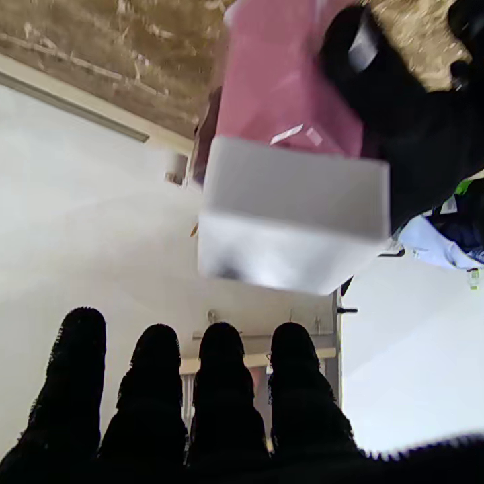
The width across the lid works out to 2 in.
